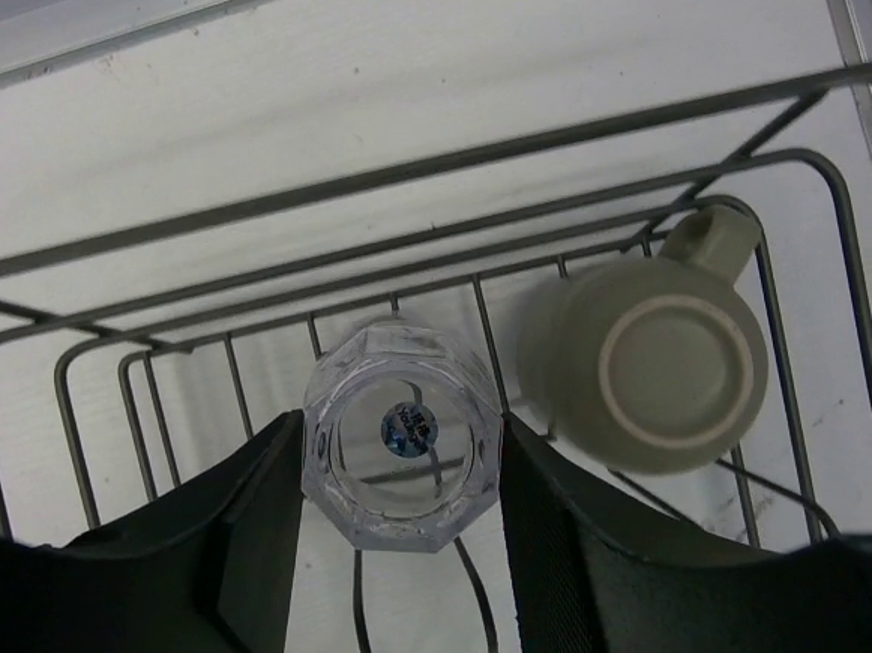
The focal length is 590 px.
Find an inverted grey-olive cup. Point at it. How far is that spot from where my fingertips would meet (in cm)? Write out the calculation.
Where the fingertips would meet: pixel (398, 407), depth ≈ 14.9 cm
Inverted grey-olive cup: pixel (662, 361), depth ≈ 15.3 cm
Ahead = object depth - fingertip depth = 15.3 - 14.9 = 0.4 cm
Right of the fingertips ≈ 6.9 cm
Down from the fingertips ≈ -1.2 cm
Straight-line distance = √(ahead² + right² + down²) = √(0.4² + 6.9² + (-1.2)²) = 7.0 cm
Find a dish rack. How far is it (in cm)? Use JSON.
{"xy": [363, 188], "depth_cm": 12.2}
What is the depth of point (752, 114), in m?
0.228
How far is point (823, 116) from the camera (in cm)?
22.8
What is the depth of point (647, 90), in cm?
22.7
